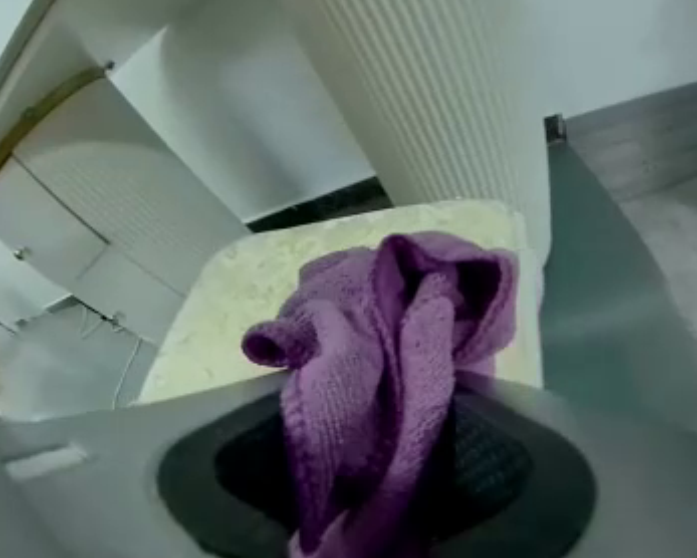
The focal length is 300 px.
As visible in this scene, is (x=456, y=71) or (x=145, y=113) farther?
(x=145, y=113)

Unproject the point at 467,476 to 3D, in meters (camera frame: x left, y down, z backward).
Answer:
(-0.034, 0.062, -0.083)

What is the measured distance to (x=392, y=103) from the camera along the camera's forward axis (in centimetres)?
28.4

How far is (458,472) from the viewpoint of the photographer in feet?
0.282

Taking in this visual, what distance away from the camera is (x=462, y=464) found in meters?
0.084

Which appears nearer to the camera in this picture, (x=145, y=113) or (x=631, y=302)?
(x=631, y=302)

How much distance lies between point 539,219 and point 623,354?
0.275 m

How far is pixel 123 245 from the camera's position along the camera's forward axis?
479mm

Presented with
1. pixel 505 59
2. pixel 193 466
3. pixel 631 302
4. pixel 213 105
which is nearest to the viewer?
pixel 193 466

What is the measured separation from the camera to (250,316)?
0.244 m

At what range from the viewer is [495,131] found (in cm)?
29.9

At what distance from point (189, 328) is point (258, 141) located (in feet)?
2.182

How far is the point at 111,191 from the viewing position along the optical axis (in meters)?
0.442

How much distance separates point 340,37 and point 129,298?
58.8 centimetres

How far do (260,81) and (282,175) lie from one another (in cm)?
29.2

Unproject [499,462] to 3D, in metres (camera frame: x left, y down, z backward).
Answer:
(-0.037, 0.048, -0.068)

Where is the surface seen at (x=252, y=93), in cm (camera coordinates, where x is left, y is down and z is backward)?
(25.7, -46.2, -66.3)

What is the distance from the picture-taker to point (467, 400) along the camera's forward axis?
82 millimetres

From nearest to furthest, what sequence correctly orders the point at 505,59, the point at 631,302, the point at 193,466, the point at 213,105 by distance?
1. the point at 193,466
2. the point at 505,59
3. the point at 631,302
4. the point at 213,105

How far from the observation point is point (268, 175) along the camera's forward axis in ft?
2.870

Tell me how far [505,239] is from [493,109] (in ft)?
0.659

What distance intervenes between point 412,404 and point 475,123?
0.317 metres

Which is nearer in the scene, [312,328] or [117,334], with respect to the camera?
[312,328]
